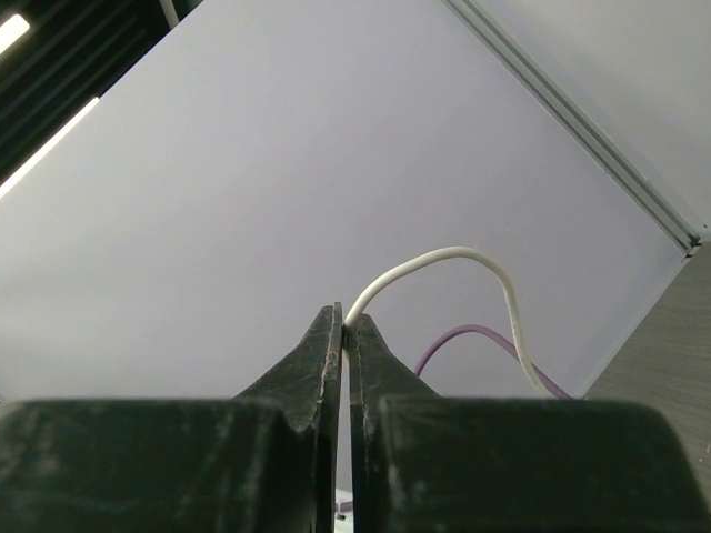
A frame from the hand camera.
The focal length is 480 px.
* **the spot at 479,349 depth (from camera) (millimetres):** 865
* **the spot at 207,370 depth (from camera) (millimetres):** 792
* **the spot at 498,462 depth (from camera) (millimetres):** 32
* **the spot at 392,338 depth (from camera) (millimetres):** 843
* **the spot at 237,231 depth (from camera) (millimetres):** 802
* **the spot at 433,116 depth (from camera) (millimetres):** 858
